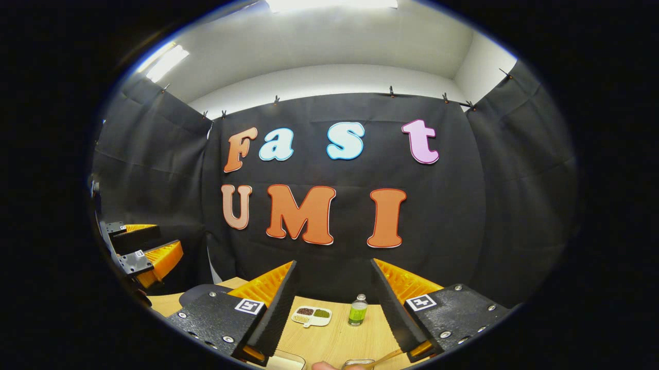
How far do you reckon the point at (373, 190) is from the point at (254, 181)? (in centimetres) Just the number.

62.6

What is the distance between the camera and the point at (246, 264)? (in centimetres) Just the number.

79.4

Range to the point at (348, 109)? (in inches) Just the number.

32.3

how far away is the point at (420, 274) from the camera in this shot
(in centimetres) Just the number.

60.0

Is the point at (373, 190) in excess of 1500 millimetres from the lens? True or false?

False

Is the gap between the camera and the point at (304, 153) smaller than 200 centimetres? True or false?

True

